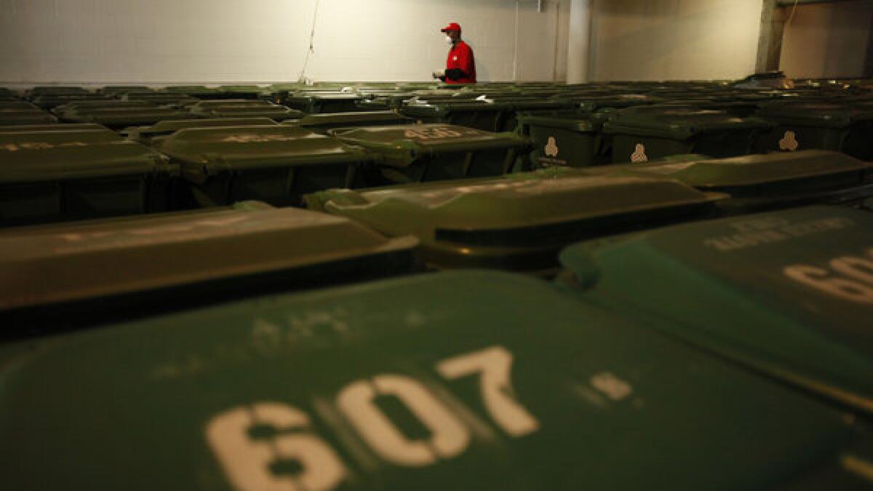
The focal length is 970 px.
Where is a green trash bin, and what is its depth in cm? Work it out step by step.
Location: (516, 215)
Endpoints: (313, 208), (719, 198)
Apparent span = √((719 - 313)² + (208 - 198)²) = 406 px
Real span ≈ 53.4 cm
Depth = focal length × real span / apparent span = 970 × 53.4 / 406 = 127.6 cm
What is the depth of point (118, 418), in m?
0.802
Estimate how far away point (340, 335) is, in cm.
90.4
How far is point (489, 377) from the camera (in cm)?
86.1
